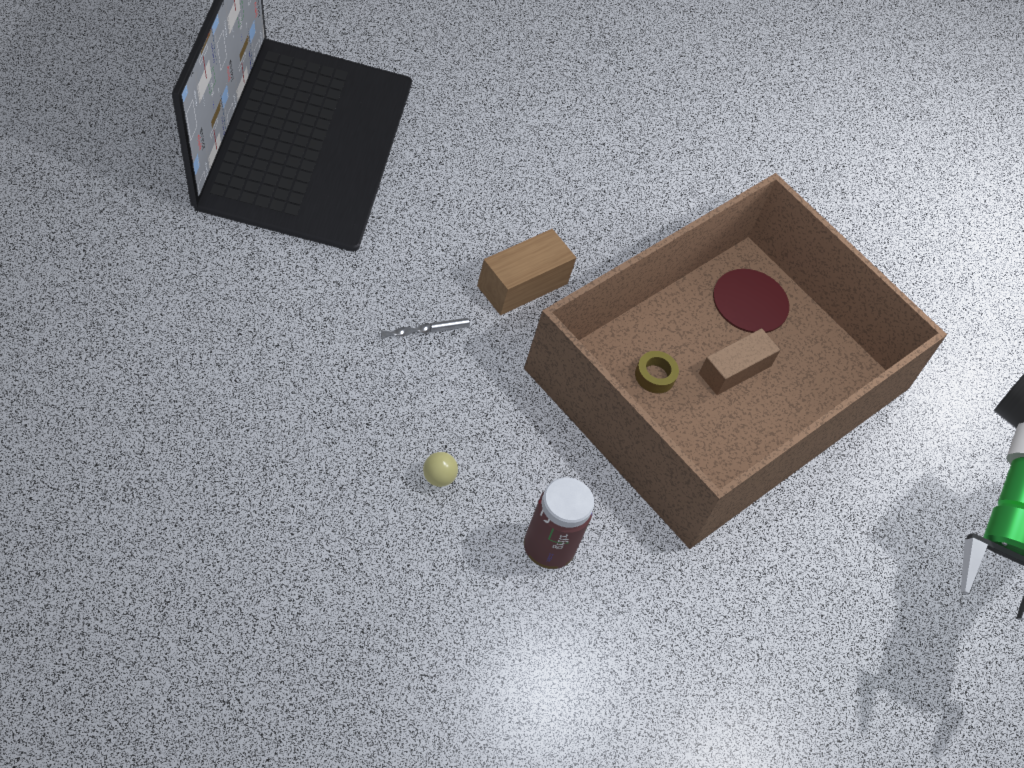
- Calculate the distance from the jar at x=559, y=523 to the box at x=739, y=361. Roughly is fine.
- Roughly 0.4m.
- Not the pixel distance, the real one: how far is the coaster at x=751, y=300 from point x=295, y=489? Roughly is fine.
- Roughly 0.7m.
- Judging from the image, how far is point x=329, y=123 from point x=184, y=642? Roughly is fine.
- Roughly 0.7m.
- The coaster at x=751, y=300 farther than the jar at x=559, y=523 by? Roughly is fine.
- Roughly 0.3m.
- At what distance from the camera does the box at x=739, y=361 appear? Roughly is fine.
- Roughly 1.9m.
